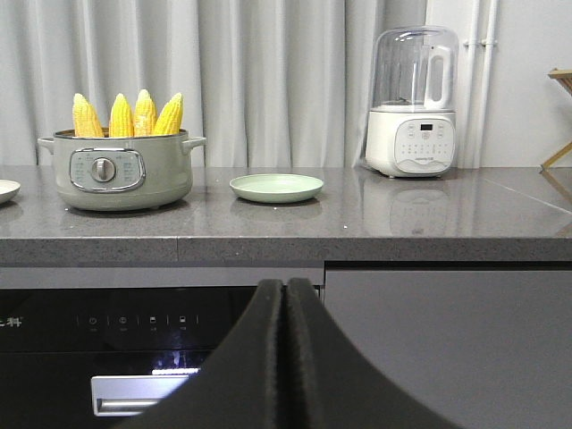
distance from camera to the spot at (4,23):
1.176 metres
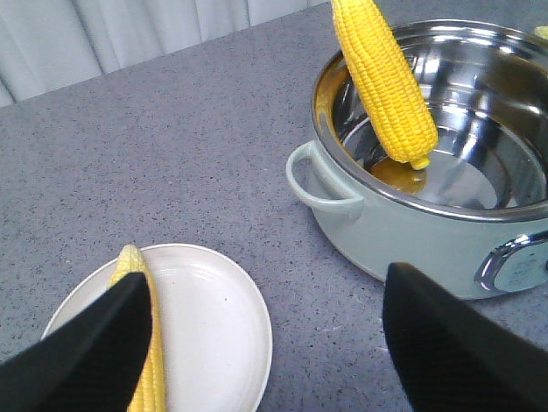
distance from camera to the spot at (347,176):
0.323 metres
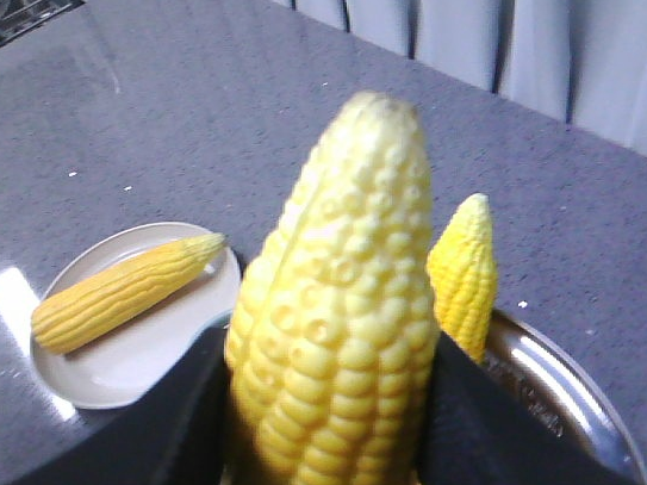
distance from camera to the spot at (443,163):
0.617 metres
